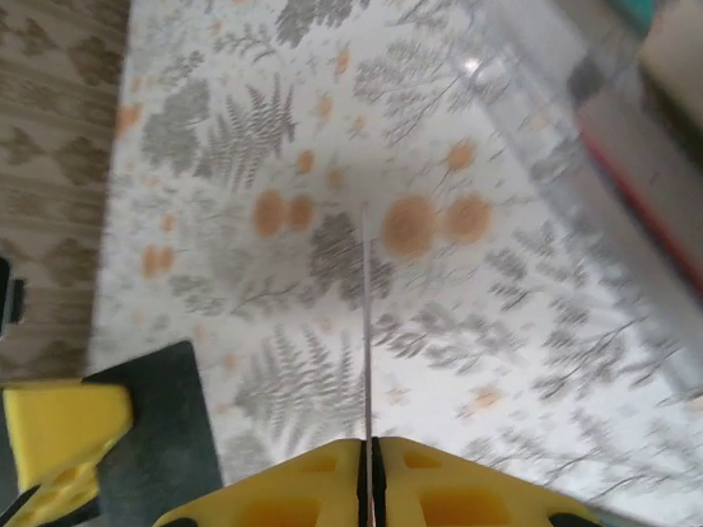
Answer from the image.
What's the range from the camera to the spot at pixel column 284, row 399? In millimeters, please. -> 375 millimeters
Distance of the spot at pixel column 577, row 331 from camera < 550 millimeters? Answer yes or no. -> yes
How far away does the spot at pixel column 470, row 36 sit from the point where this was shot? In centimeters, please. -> 29.0 centimeters
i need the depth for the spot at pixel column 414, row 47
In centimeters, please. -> 31.9 centimeters
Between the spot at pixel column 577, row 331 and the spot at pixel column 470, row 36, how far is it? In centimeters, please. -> 17.9 centimeters
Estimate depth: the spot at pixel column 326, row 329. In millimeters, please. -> 351 millimeters
